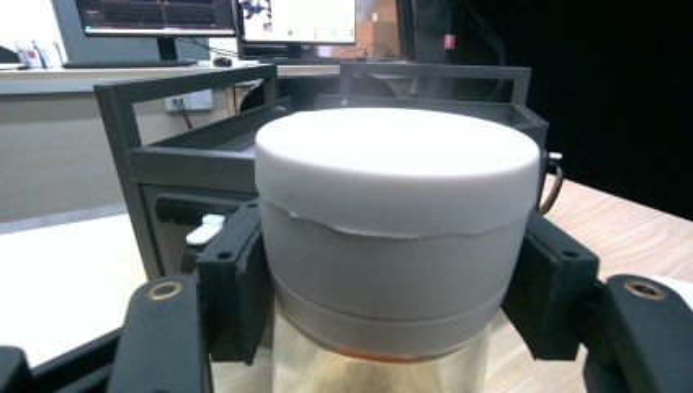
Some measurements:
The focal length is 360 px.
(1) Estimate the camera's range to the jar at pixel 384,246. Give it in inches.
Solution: The depth is 2.4in.
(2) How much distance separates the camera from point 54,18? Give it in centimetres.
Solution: It's about 264.5cm away.
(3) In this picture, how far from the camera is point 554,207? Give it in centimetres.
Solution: 55.4cm from the camera.
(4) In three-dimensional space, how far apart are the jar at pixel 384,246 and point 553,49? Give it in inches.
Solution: About 61.7in.
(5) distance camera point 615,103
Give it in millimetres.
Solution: It's roughly 1173mm from the lens.
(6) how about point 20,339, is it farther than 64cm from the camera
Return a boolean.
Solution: false
